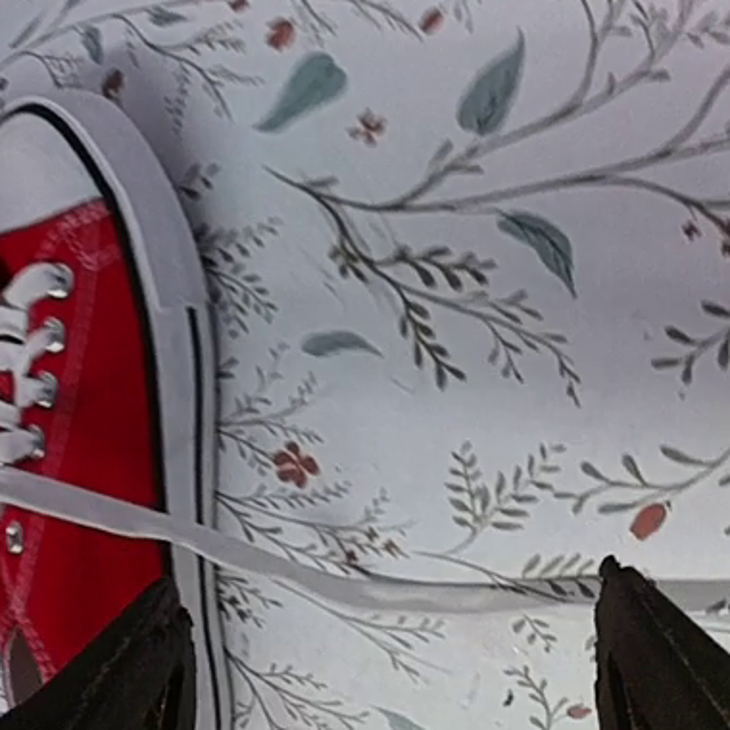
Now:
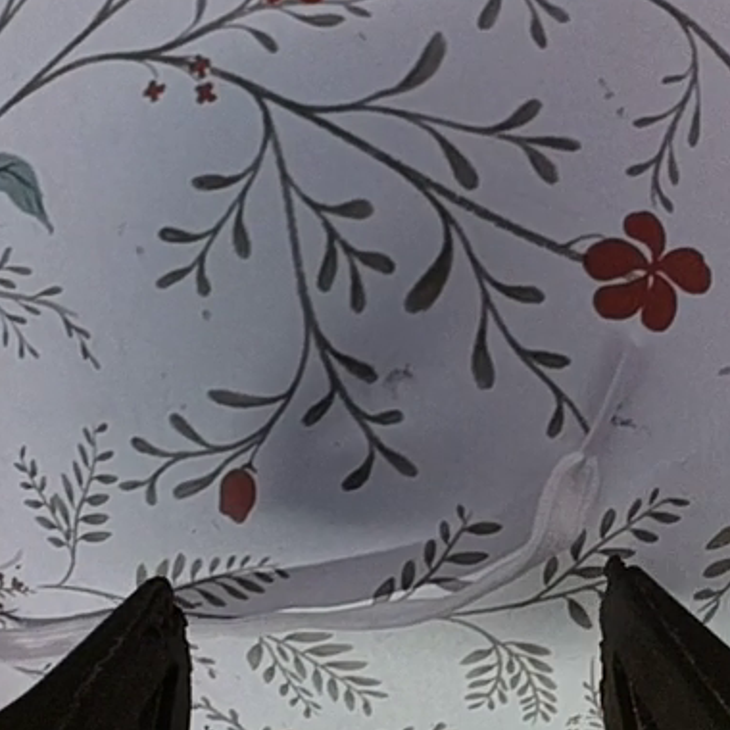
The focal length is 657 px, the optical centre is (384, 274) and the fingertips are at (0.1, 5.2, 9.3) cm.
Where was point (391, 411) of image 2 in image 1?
out of view
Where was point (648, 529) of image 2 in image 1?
out of view
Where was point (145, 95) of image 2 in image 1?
[683, 230]
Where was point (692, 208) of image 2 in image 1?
out of view
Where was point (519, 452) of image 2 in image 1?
out of view
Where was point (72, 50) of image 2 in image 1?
[629, 170]
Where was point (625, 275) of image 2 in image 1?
out of view
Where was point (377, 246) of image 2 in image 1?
out of view
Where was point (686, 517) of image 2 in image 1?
out of view
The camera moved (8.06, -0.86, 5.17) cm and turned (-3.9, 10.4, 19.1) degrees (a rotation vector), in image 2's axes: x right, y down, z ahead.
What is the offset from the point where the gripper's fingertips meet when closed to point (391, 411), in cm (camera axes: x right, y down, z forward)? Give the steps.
In image 1: out of view, so can't triangulate
Estimated depth ~ 10.5 cm
Right of the camera = (x - centre x) * depth / focal length = (391 - 384) * 10.5 / 657 = 0.1 cm
Down from the camera = (y - centre y) * depth / focal length = (411 - 274) * 10.5 / 657 = 2.2 cm
From the fingertips = (right, down, depth) - fingertips = (0.1, 2.2, 10.5) - (0.1, 5.2, 9.3) = (0.0, -3.0, 1.2) cm
Between the fingers? no
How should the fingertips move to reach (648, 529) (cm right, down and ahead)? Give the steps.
In image 1: out of view, so can't triangulate
Estimated depth ~ 9.7 cm
Right of the camera ~ 4.4 cm
Down from the camera ~ 4.2 cm
From the fingertips = (right, down, depth) - fingertips = (4.4, 4.2, 9.7) - (0.1, 5.2, 9.3) = (4.3, -1.0, 0.4) cm
Between the fingers? maybe
